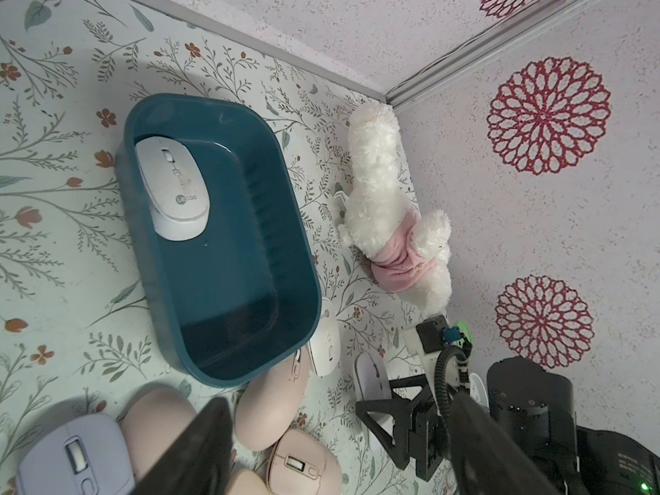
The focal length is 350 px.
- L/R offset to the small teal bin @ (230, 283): Left: 4.8 inches
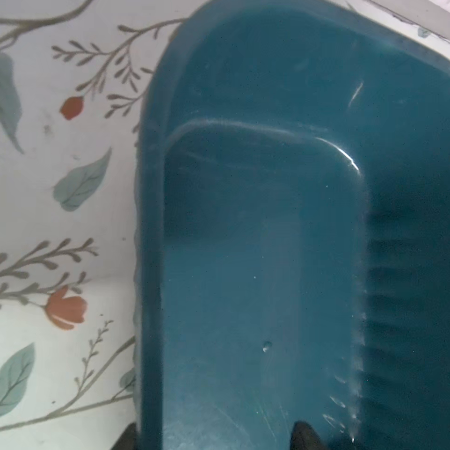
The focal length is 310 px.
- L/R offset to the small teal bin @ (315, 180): Right: 1.9 inches
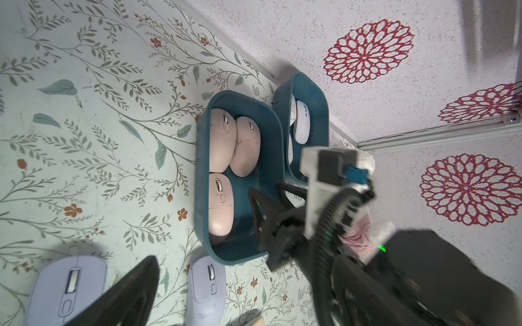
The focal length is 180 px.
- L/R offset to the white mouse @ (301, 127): Right: 5.6 inches
